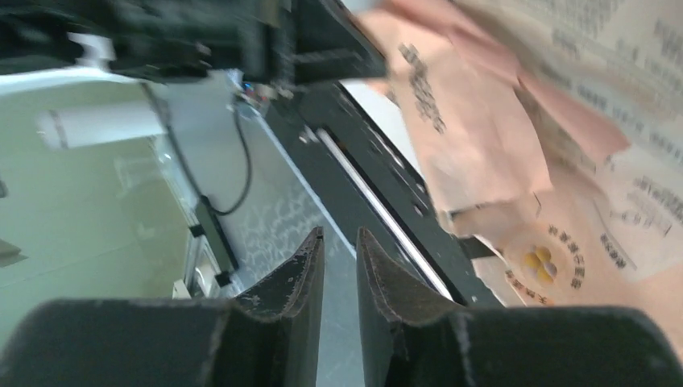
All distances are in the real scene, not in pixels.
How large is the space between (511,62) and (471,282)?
6.69 inches

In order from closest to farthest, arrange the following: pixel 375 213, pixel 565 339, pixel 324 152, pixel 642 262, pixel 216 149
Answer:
1. pixel 565 339
2. pixel 642 262
3. pixel 375 213
4. pixel 324 152
5. pixel 216 149

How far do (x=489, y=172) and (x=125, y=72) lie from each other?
0.31 m

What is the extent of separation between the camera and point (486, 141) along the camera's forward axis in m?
0.19

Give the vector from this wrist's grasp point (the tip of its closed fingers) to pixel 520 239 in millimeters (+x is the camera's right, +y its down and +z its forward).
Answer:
(98, 8, 39)

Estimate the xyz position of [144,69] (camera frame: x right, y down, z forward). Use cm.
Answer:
(-17.9, -11.1, 30.8)

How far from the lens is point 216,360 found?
0.102 ft

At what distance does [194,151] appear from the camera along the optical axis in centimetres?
65.5

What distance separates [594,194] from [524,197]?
0.160 ft

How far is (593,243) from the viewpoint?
0.19 meters

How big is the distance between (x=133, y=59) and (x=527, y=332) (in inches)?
14.04

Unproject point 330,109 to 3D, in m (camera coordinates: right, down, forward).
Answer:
(-0.014, -0.084, 0.347)

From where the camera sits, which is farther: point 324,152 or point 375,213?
point 324,152

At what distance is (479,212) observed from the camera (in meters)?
0.19

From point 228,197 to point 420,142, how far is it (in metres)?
0.45

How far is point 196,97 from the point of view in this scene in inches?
22.93

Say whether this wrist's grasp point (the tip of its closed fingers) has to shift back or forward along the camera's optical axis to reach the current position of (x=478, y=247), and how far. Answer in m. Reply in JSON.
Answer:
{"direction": "forward", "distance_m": 0.048}

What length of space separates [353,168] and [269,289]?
10.57 inches

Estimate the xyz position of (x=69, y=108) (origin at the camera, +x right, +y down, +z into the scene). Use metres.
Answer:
(-0.493, -0.152, 0.616)

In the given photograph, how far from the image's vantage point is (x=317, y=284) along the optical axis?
0.10m

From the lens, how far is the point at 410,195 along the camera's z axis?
30.2 cm

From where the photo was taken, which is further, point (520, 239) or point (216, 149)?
point (216, 149)

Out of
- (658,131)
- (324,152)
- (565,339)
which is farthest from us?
(324,152)

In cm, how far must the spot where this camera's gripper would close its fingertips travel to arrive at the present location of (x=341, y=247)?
24.5

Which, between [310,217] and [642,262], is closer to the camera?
[642,262]

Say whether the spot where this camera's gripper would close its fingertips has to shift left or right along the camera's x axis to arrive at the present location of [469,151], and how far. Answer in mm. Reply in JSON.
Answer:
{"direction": "right", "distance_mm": 70}

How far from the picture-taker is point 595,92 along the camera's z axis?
0.18 m
